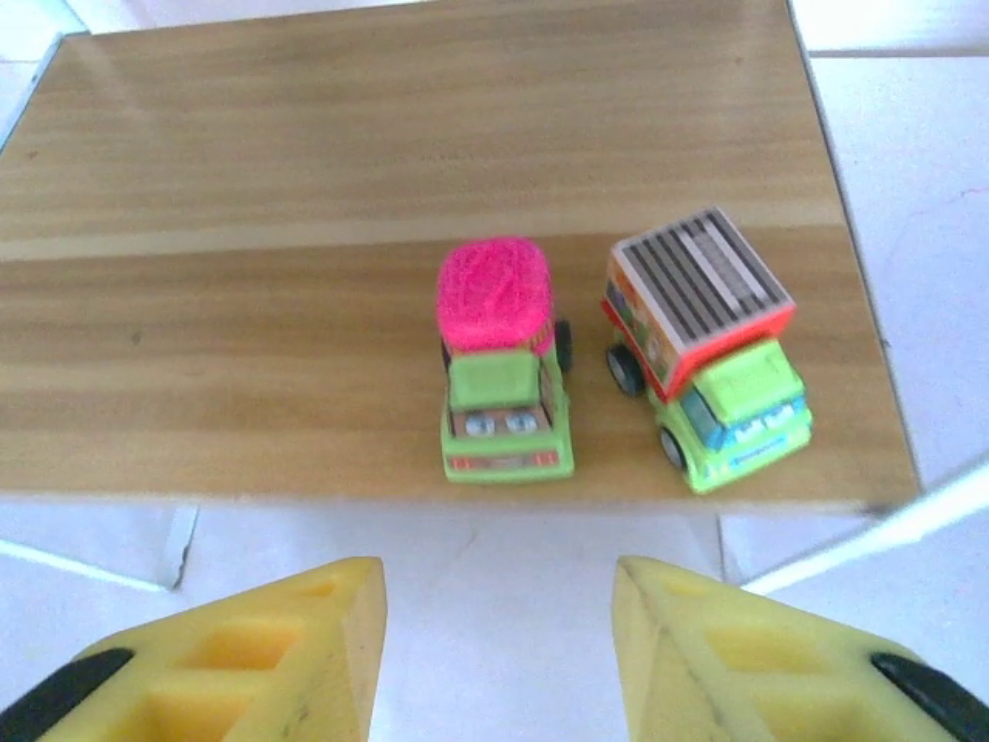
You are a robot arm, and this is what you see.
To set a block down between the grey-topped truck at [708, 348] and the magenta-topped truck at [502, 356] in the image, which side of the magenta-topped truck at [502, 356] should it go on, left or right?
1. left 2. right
2
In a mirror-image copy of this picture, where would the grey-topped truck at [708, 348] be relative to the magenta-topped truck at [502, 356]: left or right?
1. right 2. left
2
